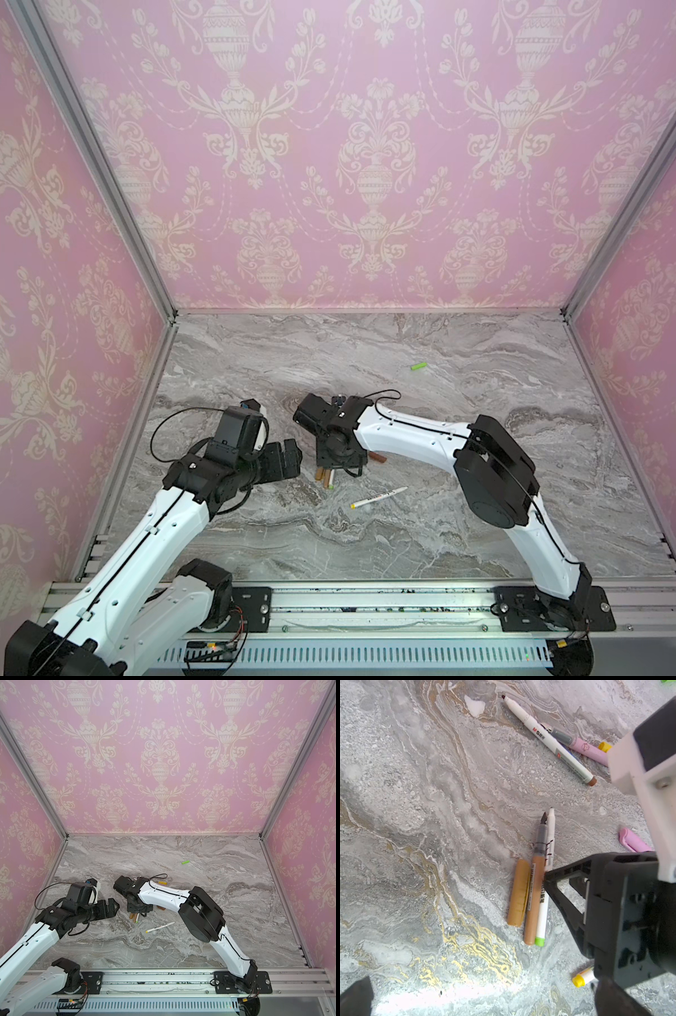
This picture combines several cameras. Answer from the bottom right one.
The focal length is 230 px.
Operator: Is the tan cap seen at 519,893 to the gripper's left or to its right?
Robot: right
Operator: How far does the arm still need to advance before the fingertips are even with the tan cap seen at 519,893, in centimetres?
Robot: approx. 11.8 centimetres
